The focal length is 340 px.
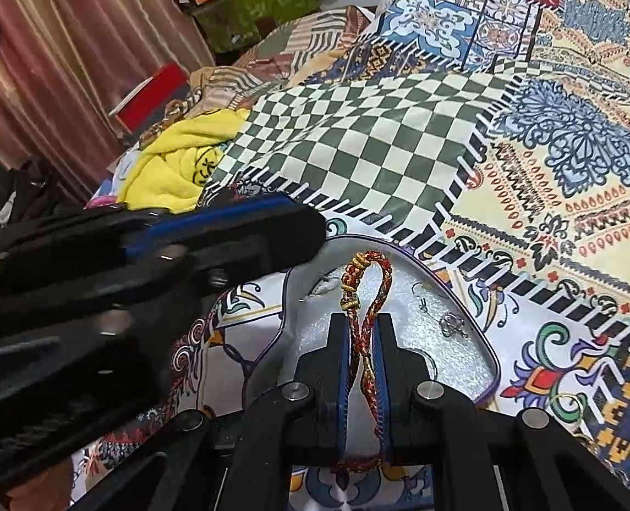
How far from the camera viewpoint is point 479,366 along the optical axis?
0.109m

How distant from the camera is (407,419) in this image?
7.1 cm

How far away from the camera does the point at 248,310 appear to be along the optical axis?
0.629 ft

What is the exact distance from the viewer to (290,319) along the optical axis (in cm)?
14.2

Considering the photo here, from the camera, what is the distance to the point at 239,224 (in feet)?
0.294

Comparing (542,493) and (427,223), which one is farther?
(427,223)

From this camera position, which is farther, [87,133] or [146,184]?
[87,133]

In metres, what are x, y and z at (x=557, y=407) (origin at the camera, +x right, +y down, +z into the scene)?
(0.103, 0.069, 0.110)

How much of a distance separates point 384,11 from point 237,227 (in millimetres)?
480

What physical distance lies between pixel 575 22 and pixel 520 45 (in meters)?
0.114

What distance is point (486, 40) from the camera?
0.349 m

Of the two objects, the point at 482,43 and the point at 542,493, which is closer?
the point at 542,493

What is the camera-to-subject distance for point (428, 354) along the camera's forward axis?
12.4cm

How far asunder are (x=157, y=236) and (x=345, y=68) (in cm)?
38.8

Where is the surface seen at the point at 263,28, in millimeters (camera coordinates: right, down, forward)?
(-203, -790, 993)

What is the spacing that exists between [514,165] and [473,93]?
69 millimetres

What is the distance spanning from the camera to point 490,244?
0.492ft
